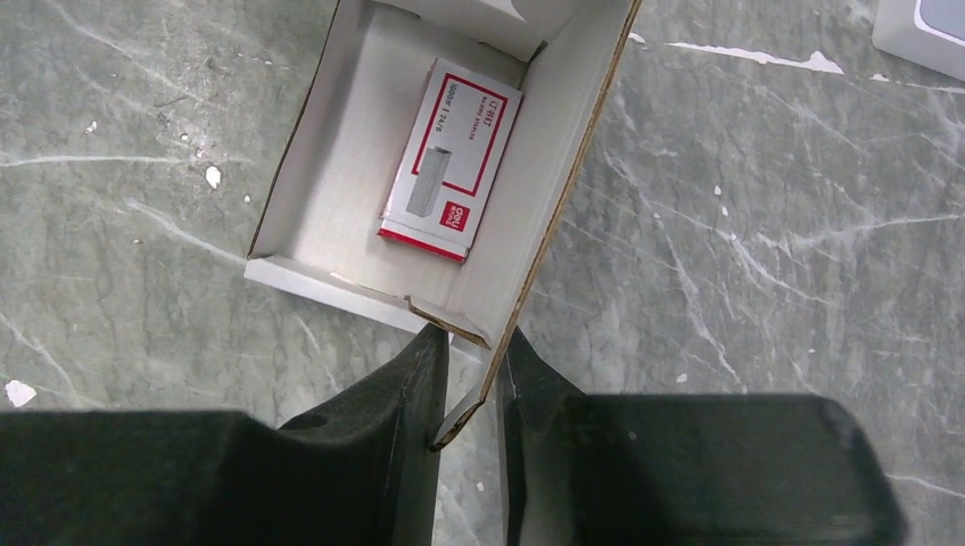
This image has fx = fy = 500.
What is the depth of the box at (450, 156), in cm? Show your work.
True span ≈ 7.3 cm
Opposite edges: (420, 246), (479, 75)
Span in the image = √((479 − 420)² + (246 − 75)²) = 181 px
Depth = focal length × true span / span in the image = 500 × 7.3 / 181 = 20.2 cm
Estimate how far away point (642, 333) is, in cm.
23.4
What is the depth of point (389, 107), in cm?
20.9
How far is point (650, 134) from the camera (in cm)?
23.5
